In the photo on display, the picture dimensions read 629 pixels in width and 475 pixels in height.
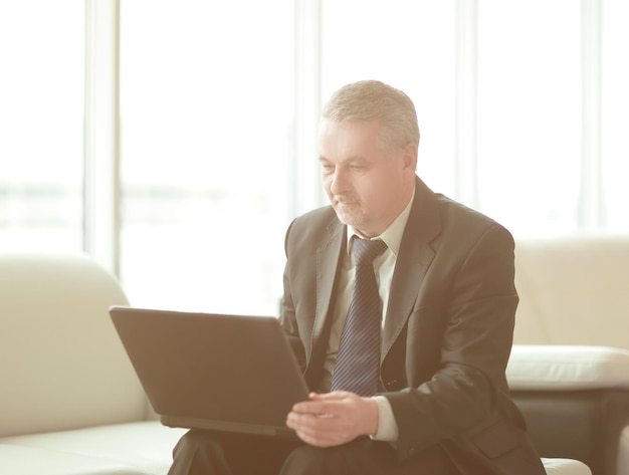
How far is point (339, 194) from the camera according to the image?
208 centimetres

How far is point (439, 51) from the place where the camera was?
494 centimetres

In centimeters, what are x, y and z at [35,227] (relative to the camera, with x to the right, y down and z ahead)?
(-98, -4, 346)

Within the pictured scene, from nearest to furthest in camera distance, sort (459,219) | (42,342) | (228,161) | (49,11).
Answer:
(459,219) < (42,342) < (49,11) < (228,161)

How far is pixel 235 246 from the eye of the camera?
4121 mm

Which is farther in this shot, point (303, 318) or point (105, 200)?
point (105, 200)

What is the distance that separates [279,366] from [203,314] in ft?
0.54

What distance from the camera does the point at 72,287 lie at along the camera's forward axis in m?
2.87

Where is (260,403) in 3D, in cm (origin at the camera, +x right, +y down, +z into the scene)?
(-10, 30, 181)

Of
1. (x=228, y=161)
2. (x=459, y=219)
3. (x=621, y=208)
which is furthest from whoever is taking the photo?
(x=621, y=208)

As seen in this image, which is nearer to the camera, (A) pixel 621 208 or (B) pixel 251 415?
(B) pixel 251 415

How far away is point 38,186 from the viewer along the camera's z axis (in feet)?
11.3

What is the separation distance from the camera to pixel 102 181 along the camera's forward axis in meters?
3.59

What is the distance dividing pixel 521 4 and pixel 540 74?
1.26 ft

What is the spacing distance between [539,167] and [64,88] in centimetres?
270

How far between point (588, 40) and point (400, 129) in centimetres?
363

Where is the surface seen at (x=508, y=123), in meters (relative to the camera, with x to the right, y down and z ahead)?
(1.02, -0.60, 5.16)

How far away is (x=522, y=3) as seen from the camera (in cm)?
523

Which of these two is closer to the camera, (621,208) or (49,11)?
(49,11)

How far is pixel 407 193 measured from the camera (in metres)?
2.19

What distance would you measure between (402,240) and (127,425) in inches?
45.0

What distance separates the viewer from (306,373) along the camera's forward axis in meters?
2.19

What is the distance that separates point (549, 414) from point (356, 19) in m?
2.69
